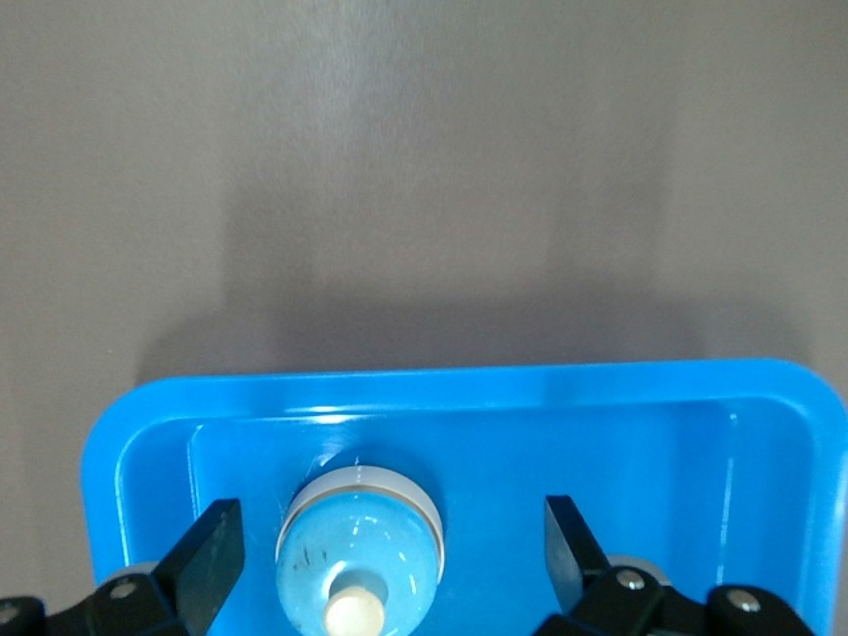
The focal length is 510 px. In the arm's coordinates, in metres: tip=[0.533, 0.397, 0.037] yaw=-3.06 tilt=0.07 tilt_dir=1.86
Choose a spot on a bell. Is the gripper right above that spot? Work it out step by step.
Bell: at (357, 549)
Spot straight below the gripper: (396, 454)
Error right in the image ≈ -0.012 m
Error up in the image ≈ -0.017 m
Image right, in the arm's axes = (cos(yaw), sin(yaw)) = (cos(-3.06), sin(-3.06)) = (-0.997, -0.082)
Image up, in the arm's axes = (-sin(yaw), cos(yaw)) = (0.082, -0.997)
Move = error right × image right + error up × image up = -0.012 × (-0.997, -0.082) + (-0.017) × (0.082, -0.997) = (0.011, 0.018) m
Target = tip + move = (0.533, 0.397) + (0.011, 0.018) = (0.544, 0.415) m
Length of the move = √(0.011² + 0.018²) = 0.021 m
Lined up (within 0.02 m)? 0.021 ≥ 0.02, so no
